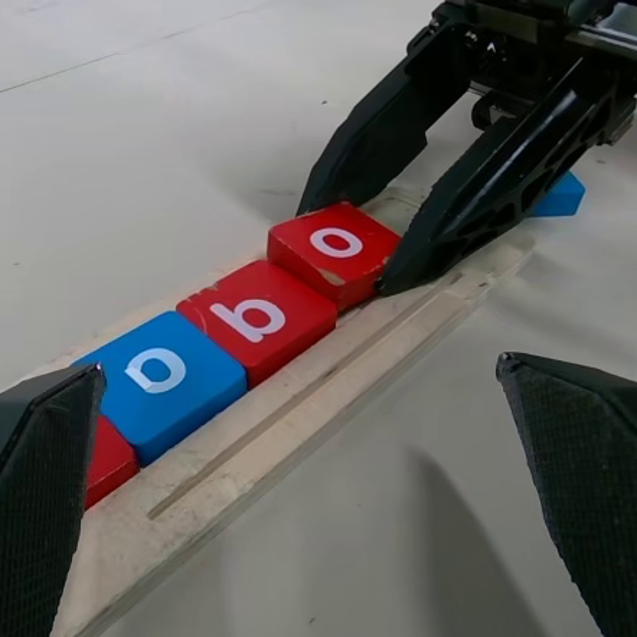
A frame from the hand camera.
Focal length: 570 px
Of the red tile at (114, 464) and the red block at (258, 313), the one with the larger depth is the red block.
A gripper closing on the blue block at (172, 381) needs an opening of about 3.1 cm.
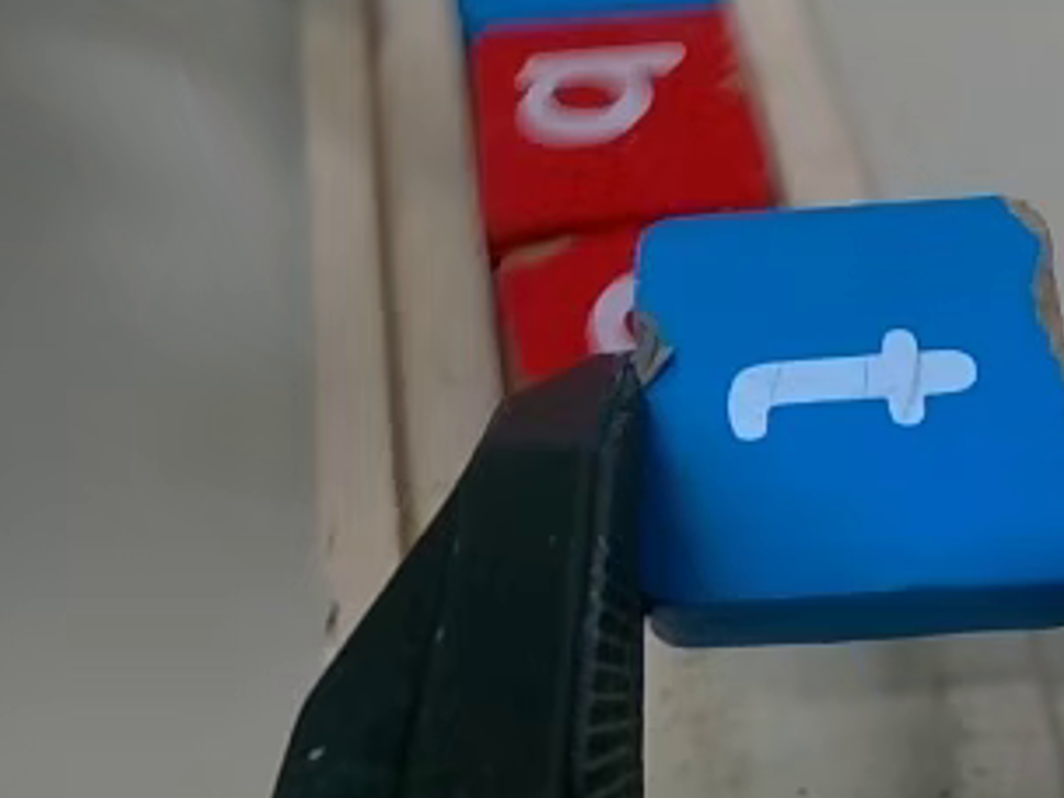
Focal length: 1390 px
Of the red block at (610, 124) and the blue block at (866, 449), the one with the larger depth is the red block.
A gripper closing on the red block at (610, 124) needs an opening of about 3.0 cm.
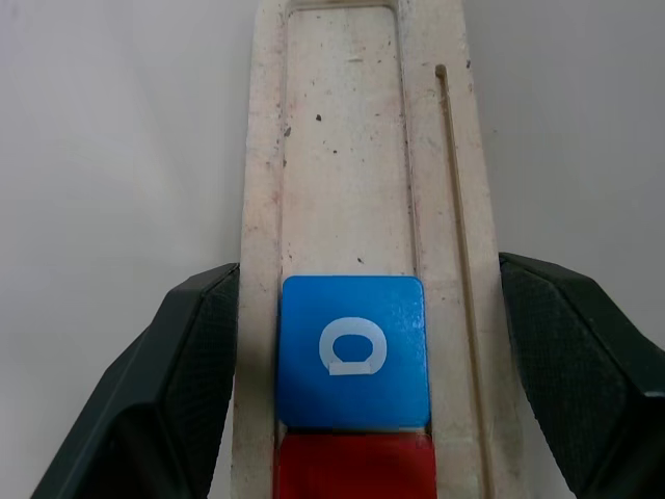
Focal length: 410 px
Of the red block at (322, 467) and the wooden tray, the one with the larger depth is the wooden tray.
